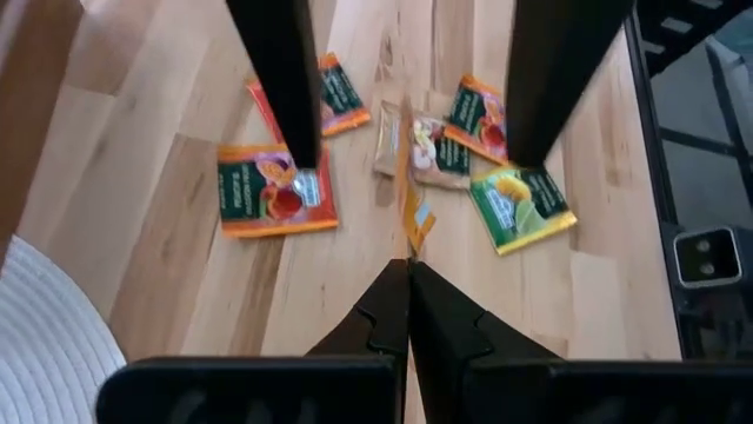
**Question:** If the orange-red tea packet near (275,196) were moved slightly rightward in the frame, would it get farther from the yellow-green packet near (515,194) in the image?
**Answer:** no

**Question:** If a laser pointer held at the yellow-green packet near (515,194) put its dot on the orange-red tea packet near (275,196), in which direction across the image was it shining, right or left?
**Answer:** left

